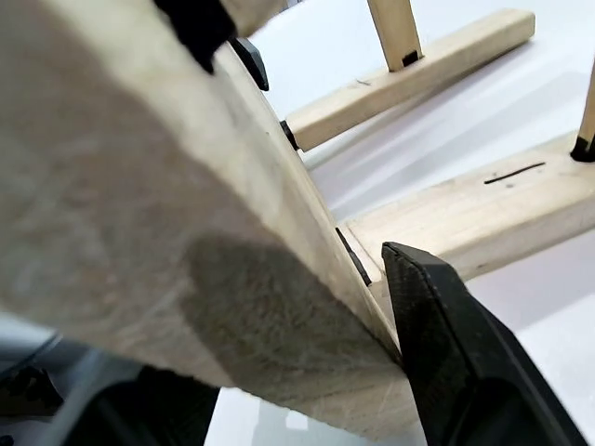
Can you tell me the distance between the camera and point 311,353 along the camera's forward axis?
6.2cm

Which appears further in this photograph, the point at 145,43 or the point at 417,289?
the point at 417,289

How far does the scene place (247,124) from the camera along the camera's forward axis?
0.203 ft

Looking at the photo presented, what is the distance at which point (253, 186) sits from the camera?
0.050 metres

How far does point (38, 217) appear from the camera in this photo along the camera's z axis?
3.7 cm

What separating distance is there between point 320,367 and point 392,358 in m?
0.023

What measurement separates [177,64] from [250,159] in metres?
0.018

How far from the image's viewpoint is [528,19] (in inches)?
9.09

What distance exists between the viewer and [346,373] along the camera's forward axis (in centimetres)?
7.0

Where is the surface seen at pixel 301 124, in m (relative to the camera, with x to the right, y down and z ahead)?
(-0.003, -0.099, 0.244)

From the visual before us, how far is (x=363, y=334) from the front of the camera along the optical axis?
0.214 ft

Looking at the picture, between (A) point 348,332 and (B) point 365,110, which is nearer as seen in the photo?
(A) point 348,332

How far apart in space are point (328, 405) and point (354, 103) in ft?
0.759

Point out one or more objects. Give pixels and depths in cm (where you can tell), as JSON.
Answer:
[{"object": "leg", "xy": [482, 214]}, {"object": "board", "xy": [138, 186], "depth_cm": 3.9}]

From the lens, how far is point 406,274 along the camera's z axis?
75 millimetres

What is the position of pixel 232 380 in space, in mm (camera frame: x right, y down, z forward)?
(-16, 32, 63)

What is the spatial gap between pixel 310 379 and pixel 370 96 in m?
0.239

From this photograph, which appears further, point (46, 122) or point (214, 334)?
point (214, 334)
